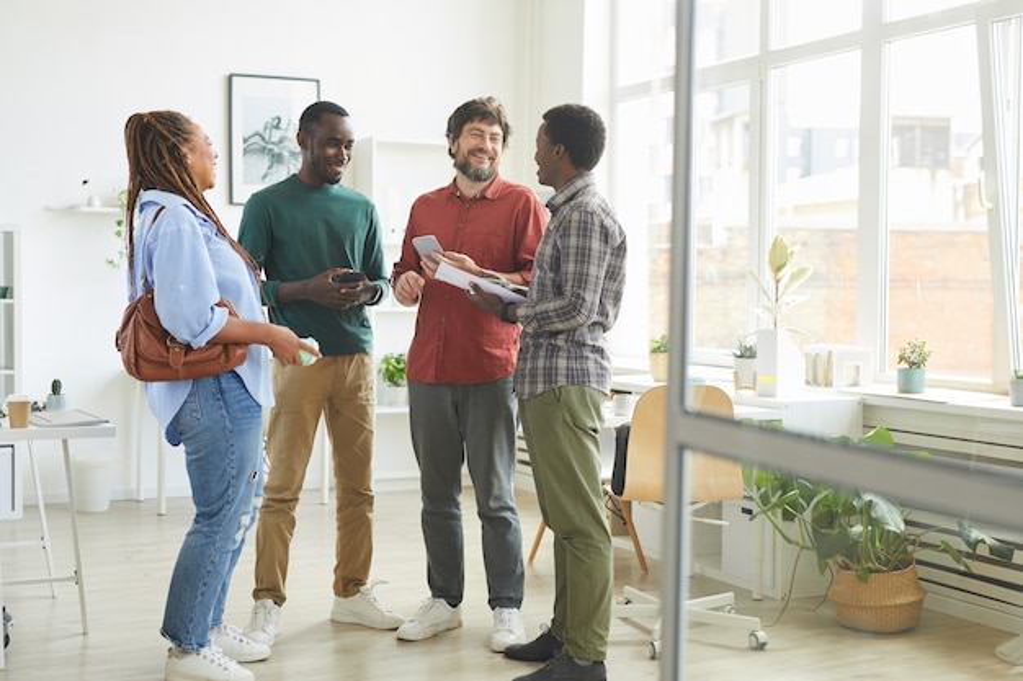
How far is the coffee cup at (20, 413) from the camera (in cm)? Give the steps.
Edges: (18, 394), (18, 428)
Physical size ≈ 9.9 cm
Apparent size = 428 - 394 = 34 px
Focal length ≈ 1230 px
Distance = focal length · physical size / apparent size = 1230 · 9.9 / 34 = 358.1 cm
